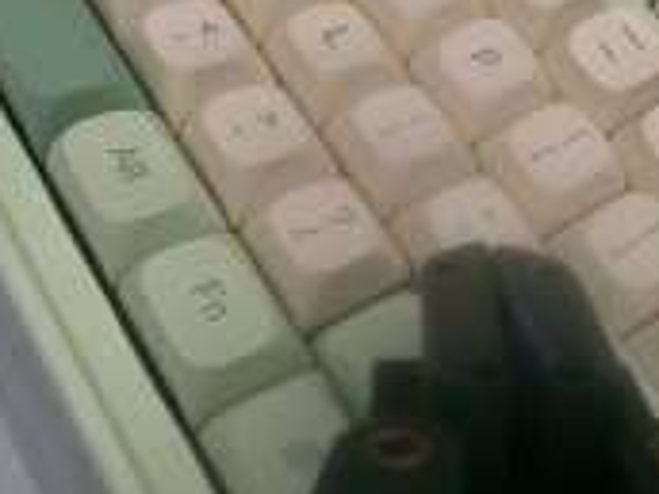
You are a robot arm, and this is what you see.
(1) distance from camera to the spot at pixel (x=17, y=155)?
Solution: approx. 126 millimeters
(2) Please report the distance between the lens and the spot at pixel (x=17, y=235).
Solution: approx. 120 millimeters
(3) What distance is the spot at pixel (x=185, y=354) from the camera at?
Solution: approx. 105 millimeters
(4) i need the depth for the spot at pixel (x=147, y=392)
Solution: approx. 109 millimeters
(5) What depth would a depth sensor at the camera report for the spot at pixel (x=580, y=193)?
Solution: approx. 120 millimeters
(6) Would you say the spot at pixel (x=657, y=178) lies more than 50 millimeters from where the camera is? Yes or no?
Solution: yes
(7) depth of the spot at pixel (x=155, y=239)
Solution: approx. 114 millimeters
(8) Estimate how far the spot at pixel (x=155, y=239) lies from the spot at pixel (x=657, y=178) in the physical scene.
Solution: approx. 73 millimeters
